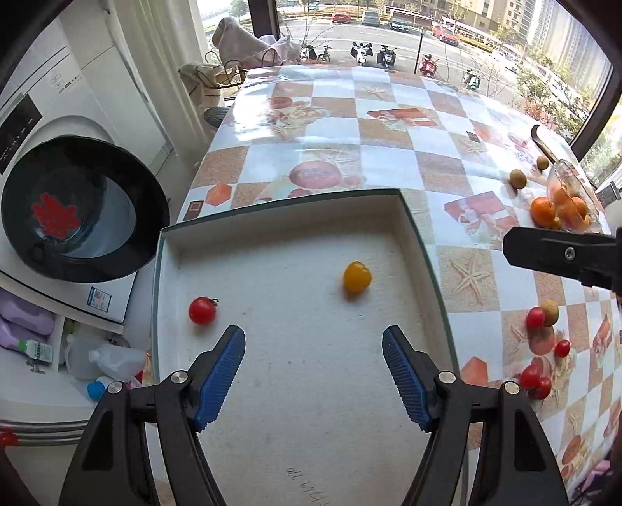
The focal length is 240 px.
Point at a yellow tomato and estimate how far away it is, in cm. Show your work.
Pixel: (357, 276)
Opposite edges: (345, 287), (366, 268)
Size in pixels = √((366 − 345)² + (287 − 268)²) = 28 px
Actual size ≈ 2.1 cm
Depth = focal length × actual size / size in pixels = 240 × 2.1 / 28 = 18.0 cm
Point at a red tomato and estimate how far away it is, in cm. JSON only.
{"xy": [202, 310], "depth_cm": 16.8}
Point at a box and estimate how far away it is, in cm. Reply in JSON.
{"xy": [422, 249], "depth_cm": 16.1}
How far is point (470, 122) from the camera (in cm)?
27.8
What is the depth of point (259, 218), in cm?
19.0
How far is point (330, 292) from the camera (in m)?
0.185
